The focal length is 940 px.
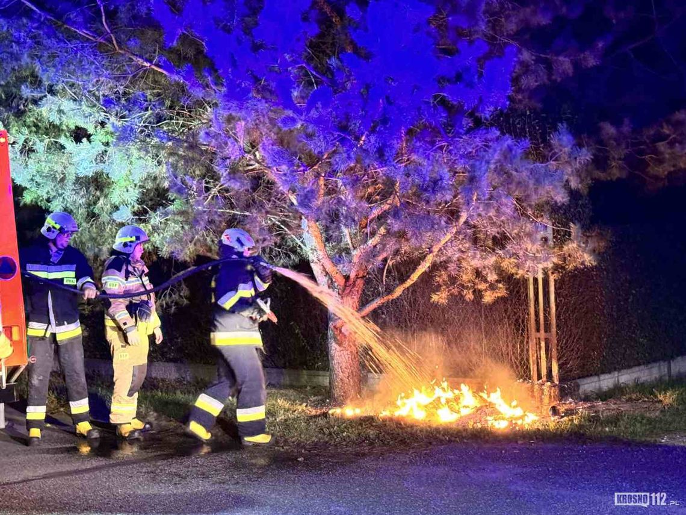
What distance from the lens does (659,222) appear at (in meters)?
11.8

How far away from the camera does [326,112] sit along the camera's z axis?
24.3 feet

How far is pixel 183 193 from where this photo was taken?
812 centimetres

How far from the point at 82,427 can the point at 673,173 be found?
945 cm

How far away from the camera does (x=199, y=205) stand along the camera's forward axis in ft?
27.1

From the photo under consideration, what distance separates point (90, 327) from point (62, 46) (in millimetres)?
5842

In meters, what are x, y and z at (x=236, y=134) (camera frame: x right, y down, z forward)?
(-0.87, -1.01, 7.67)

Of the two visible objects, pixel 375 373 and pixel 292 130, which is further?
pixel 375 373

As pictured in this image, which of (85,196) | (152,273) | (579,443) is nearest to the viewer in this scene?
(579,443)

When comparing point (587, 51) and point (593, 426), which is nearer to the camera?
point (593, 426)

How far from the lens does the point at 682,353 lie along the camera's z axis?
11219 mm

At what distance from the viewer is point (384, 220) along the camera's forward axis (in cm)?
824

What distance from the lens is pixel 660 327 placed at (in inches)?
426

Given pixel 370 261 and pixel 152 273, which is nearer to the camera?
pixel 370 261

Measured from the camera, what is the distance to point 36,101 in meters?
9.37

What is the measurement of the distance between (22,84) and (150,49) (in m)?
1.99

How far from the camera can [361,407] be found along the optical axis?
9008 mm

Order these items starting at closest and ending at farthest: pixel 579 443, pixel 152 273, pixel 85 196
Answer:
pixel 579 443 → pixel 85 196 → pixel 152 273

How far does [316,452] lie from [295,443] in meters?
0.40

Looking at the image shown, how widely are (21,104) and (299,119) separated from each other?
12.0 feet

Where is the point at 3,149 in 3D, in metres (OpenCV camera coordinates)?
(-2.32, -0.74, 6.42)

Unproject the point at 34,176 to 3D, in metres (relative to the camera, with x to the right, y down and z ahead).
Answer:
(-3.00, -0.79, 9.14)

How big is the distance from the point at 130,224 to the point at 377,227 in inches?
97.5
